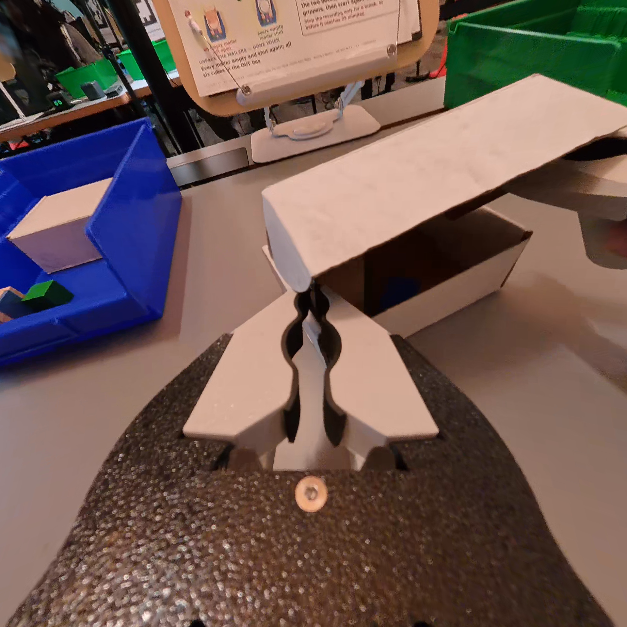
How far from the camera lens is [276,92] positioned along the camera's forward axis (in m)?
0.34

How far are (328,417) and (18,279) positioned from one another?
1.452 feet

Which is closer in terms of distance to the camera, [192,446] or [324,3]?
[192,446]

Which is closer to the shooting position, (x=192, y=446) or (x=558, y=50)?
(x=192, y=446)

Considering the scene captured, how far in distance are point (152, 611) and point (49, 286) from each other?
1.182 ft

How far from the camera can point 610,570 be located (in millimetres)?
114

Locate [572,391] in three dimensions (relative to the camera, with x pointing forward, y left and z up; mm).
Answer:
(158, -156, -47)

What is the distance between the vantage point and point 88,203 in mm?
326

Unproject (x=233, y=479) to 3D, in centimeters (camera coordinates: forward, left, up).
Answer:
(5.2, 1.6, -3.3)

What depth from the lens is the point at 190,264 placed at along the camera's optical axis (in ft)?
1.01

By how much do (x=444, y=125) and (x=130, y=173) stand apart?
283 millimetres

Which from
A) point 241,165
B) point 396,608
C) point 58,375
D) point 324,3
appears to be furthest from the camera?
point 241,165

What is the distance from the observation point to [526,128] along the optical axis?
0.11 meters

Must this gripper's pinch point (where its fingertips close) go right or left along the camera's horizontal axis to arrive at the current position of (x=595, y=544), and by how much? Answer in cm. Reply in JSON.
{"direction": "right", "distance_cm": 12.8}

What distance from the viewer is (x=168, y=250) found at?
31.6 cm

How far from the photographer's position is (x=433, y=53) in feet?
10.55

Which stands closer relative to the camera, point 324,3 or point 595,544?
point 595,544

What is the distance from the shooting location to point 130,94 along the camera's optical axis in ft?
3.88

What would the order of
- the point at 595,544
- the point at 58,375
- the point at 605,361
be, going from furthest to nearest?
the point at 58,375, the point at 605,361, the point at 595,544

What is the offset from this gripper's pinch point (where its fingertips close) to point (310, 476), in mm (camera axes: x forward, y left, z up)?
(-100, 1, -47)

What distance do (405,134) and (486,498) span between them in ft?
0.44

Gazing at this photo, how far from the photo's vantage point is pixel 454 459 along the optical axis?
6.0cm

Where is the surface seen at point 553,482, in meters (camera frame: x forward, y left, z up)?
(0.135, -0.123, -0.086)

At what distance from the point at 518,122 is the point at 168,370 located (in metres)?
0.27

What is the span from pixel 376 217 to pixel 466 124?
0.213ft

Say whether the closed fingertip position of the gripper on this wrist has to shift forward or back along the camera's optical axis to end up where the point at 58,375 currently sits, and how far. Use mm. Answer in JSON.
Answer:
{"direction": "forward", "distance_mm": 88}

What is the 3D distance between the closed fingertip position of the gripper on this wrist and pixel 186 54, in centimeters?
38.1
